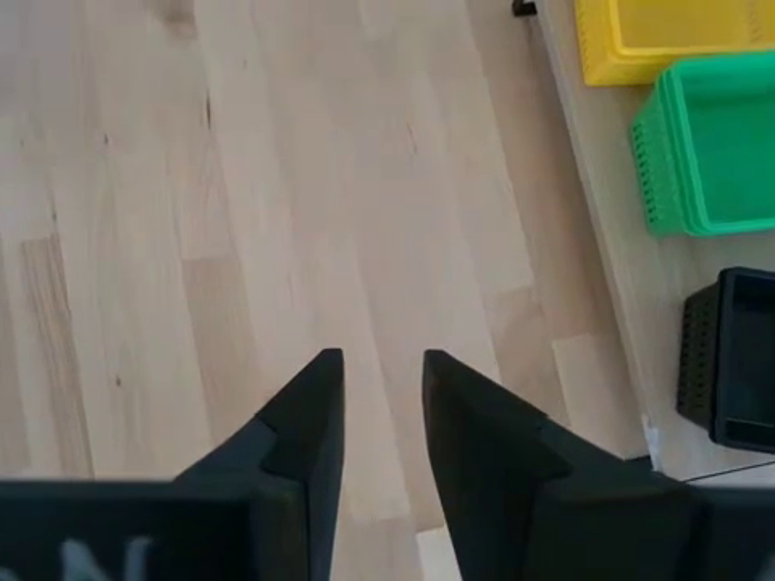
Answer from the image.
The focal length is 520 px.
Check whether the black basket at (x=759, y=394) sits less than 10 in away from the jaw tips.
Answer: Nope.
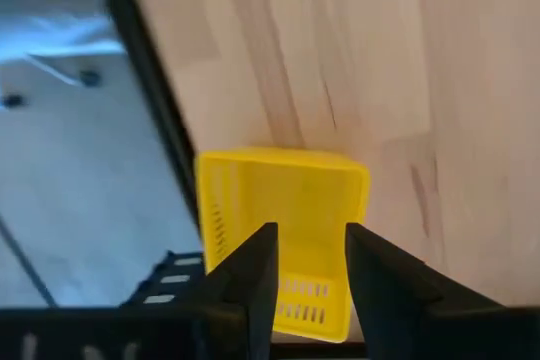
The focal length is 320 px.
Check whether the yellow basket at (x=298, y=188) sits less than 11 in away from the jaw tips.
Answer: Yep.
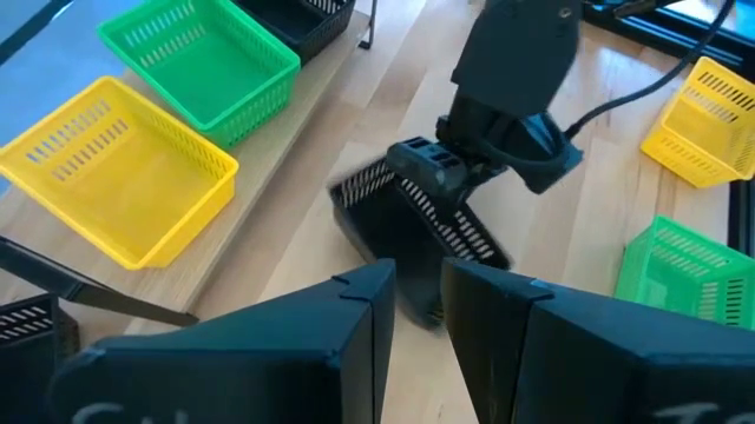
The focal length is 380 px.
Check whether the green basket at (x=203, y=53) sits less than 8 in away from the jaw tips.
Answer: Nope.
